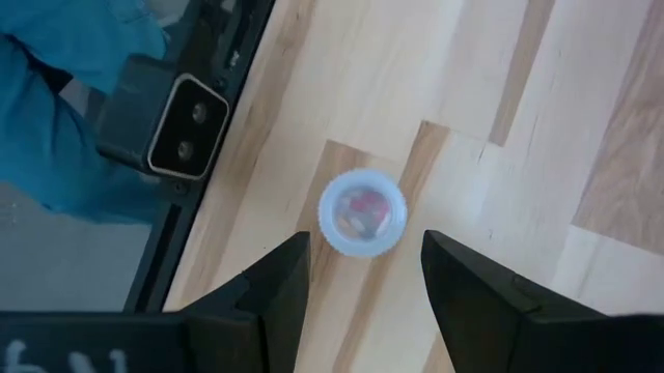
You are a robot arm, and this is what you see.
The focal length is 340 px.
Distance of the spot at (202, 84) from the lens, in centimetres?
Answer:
About 14.9 cm
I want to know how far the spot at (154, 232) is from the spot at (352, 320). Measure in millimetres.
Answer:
About 118 mm
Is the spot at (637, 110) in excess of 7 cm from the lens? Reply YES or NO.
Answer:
YES
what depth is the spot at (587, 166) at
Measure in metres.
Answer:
About 0.166 m
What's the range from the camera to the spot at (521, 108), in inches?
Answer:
About 6.7 in
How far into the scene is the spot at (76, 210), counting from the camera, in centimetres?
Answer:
About 56.4 cm
